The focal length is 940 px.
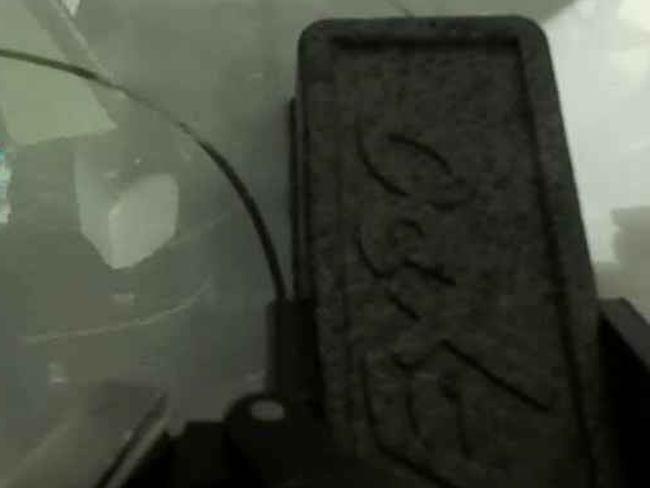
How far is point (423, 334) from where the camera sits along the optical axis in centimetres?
15.4

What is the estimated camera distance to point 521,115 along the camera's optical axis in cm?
17.7

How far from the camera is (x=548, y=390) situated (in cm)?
15.0

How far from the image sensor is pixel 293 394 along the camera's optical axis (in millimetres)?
128

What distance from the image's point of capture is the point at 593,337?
0.506ft

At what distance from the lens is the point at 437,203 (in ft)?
0.55

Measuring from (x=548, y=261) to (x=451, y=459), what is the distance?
0.04 meters

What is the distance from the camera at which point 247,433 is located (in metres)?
0.12

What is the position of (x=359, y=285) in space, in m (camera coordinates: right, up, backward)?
(0.006, -0.007, -0.157)

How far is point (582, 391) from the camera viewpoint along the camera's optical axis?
0.15 m

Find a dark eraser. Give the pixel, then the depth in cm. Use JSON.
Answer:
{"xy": [445, 226], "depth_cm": 16.5}

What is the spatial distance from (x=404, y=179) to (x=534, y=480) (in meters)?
0.06

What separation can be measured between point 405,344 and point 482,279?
18 millimetres

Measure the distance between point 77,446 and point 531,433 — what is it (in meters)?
0.07

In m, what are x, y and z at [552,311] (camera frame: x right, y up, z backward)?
(0.038, -0.011, -0.158)
